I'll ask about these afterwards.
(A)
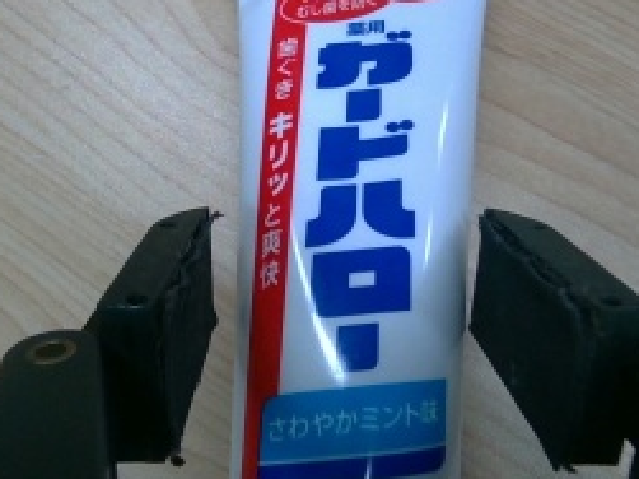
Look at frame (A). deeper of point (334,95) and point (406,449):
Point (334,95).
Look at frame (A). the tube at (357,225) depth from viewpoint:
101 mm.
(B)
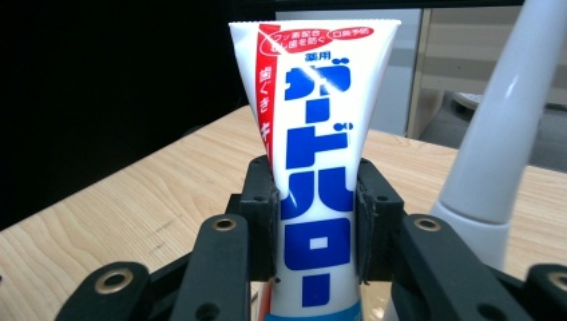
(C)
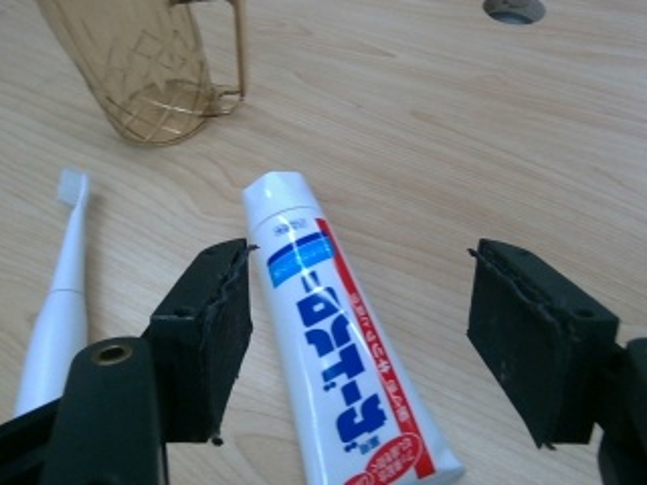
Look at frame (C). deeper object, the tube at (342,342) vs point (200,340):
The tube at (342,342).
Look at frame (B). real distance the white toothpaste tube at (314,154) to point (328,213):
18 mm.
